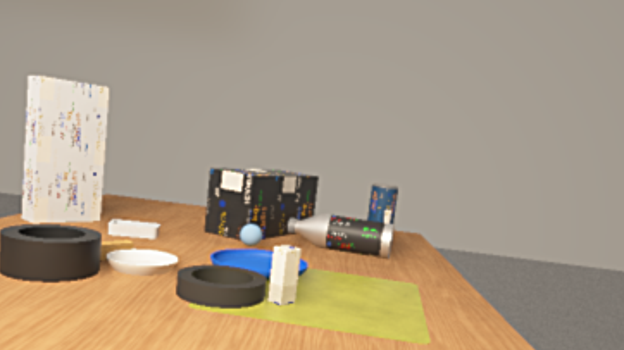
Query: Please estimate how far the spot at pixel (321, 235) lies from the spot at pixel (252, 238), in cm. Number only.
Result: 13
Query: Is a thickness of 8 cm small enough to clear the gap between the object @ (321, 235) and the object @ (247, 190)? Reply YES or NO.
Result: NO
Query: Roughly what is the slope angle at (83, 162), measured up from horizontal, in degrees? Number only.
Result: 90
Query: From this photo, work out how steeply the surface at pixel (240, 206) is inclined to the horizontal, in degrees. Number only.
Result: 90
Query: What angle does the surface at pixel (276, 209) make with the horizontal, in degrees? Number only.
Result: 90
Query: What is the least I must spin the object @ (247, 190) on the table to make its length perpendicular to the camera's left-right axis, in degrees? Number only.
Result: 29
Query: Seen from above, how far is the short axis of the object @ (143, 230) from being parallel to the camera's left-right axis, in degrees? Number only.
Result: 82
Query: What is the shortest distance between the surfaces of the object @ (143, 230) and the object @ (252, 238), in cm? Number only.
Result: 14
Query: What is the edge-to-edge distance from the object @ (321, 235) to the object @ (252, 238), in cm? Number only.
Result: 7
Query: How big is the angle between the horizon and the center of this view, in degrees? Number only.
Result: 4
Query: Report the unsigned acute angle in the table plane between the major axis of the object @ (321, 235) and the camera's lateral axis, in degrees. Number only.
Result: 14
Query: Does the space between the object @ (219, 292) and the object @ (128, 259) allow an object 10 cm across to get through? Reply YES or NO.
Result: NO
